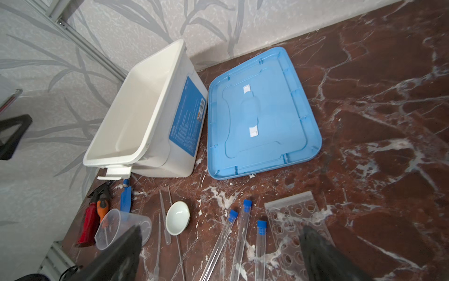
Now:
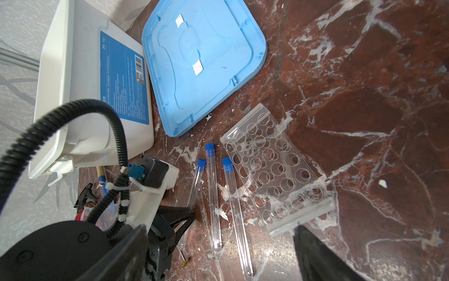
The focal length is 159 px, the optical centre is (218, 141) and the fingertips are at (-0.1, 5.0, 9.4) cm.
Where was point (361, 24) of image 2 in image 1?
[405, 165]
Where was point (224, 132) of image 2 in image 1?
[265, 197]
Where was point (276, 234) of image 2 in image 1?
out of view
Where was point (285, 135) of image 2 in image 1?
[323, 225]
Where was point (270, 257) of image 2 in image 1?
out of view
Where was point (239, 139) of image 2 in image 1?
[278, 209]
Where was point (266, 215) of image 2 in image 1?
out of view
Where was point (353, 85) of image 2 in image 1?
[392, 210]
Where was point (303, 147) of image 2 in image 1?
[338, 243]
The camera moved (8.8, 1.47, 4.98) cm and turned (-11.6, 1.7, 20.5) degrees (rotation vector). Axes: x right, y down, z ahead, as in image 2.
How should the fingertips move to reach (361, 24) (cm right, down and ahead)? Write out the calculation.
Same point in image 1: (405, 165)
Lens distortion: small, but non-square pixels can throw off triangulation
Depth ≈ 18.1 cm
Right of the camera ≈ 16.4 cm
Down from the camera ≈ -12.5 cm
From the fingertips = (right, down, depth) - fingertips = (16.4, -12.5, 18.1) - (-0.1, 5.0, 9.4) = (16.5, -17.5, 8.7) cm
Would the fingertips close on that exact spot? no
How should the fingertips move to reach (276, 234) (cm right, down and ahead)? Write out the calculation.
Same point in image 1: out of view, so can't triangulate
Depth ≈ 17.9 cm
Right of the camera ≈ 6.5 cm
Down from the camera ≈ 9.9 cm
From the fingertips = (right, down, depth) - fingertips = (6.5, 9.9, 17.9) - (-0.1, 5.0, 9.4) = (6.6, 4.9, 8.5) cm
Would the fingertips close on that exact spot? no
